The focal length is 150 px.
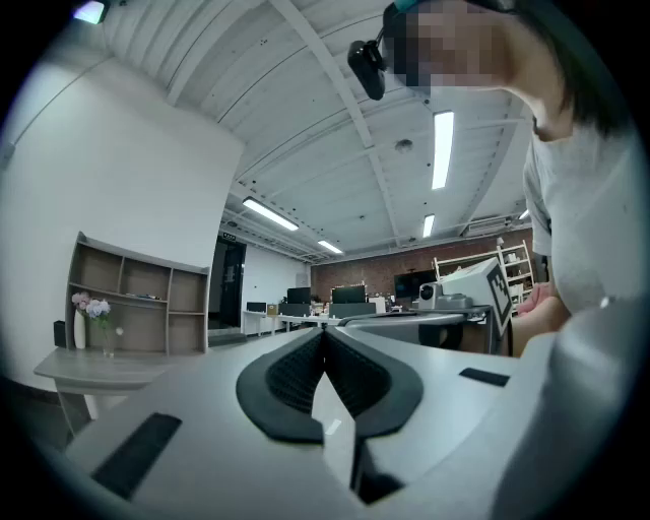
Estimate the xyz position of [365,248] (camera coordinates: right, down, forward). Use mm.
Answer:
(1364, -353, 5135)

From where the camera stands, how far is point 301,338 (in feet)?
0.30

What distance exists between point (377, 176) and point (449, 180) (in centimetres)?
149.4

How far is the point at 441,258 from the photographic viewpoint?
420.7cm

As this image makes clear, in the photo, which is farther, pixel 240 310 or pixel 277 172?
pixel 240 310

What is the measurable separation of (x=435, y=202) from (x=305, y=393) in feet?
12.48

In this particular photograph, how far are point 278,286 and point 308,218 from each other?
259.2cm

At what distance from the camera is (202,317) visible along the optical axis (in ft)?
2.81

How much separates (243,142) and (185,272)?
1.60 metres

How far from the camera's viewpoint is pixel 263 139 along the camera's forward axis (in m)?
1.52

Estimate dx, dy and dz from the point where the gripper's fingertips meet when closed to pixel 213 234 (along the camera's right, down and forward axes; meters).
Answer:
(-0.953, -0.262, 1.017)

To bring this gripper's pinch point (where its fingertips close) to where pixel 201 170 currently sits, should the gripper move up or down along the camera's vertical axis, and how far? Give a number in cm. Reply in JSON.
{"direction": "up", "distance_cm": 83.6}

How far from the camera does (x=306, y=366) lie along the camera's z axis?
8.5cm

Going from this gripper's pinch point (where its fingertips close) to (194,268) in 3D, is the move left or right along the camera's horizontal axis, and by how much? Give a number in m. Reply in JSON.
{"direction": "left", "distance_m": 0.930}

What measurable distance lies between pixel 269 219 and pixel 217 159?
2.17m

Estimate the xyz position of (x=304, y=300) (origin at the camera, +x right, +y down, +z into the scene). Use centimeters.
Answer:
(-42.3, 83.6, 300.1)

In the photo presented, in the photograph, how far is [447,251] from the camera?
4181 mm

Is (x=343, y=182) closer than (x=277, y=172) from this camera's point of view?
No

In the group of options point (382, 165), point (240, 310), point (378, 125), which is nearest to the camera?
point (378, 125)

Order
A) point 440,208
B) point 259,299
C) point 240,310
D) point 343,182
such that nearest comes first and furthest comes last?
1. point 343,182
2. point 440,208
3. point 240,310
4. point 259,299

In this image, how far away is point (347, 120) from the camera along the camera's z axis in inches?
53.13

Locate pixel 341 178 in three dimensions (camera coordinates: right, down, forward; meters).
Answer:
(0.262, -1.277, 2.260)

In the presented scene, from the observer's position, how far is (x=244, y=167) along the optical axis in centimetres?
187.4

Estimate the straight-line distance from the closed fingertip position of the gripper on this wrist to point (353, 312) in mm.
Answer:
2432

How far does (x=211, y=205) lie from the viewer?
1120mm

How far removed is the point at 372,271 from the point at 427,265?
1784 millimetres

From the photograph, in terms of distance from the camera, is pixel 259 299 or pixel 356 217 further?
pixel 259 299
